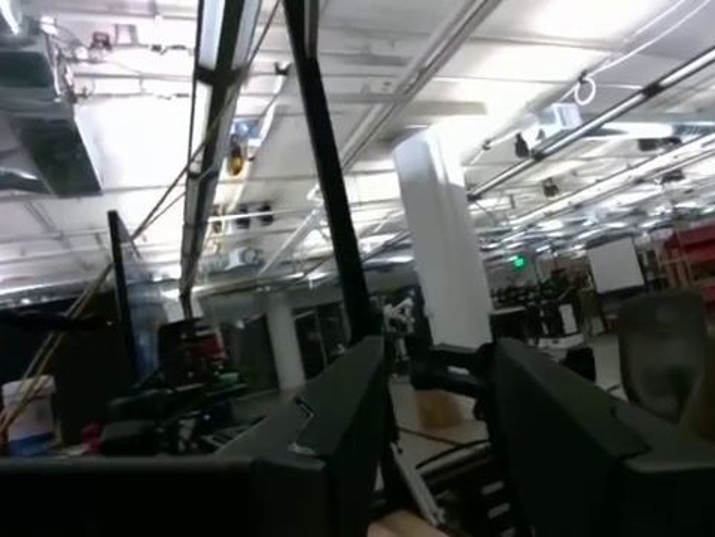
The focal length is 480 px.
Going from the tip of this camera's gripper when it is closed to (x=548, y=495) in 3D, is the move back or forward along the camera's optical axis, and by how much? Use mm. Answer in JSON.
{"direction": "back", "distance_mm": 34}

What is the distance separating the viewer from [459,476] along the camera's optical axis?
0.803 m

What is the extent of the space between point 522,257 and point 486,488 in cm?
441.1

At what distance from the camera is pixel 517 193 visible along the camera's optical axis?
198.70 inches

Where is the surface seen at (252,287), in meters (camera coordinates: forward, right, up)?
(5.073, -1.070, -0.192)

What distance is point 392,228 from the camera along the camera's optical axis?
5.072 m

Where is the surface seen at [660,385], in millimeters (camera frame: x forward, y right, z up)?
(2002, 1332, -514)

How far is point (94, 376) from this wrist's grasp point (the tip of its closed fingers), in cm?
148.8

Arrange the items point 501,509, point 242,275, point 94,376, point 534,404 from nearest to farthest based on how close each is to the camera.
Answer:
point 534,404 → point 501,509 → point 94,376 → point 242,275

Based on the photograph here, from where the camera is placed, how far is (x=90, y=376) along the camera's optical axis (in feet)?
4.482

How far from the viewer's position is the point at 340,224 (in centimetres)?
79.9

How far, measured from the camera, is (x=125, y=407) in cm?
58.5

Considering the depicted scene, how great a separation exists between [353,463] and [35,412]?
4.922ft

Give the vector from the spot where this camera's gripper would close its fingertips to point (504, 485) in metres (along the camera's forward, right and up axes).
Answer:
(0.710, 0.238, -0.359)

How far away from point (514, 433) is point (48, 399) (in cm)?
150.4

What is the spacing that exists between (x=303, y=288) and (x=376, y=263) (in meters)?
0.812

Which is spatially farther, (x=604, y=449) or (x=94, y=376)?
(x=94, y=376)

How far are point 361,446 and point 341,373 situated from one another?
0.015 m

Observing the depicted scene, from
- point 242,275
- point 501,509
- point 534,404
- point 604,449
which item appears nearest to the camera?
point 604,449

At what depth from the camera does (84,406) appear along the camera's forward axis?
1.346 meters

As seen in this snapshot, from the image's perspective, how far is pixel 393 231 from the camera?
5.078m

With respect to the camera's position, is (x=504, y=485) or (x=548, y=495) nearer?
(x=548, y=495)

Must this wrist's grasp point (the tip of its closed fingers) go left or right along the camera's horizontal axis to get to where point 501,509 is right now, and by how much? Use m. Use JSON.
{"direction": "right", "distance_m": 0.229}

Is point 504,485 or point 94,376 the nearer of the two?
point 504,485

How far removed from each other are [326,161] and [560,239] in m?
4.662

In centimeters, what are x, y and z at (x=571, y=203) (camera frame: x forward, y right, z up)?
(491.9, 225.7, 68.5)

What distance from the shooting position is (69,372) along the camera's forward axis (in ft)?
4.420
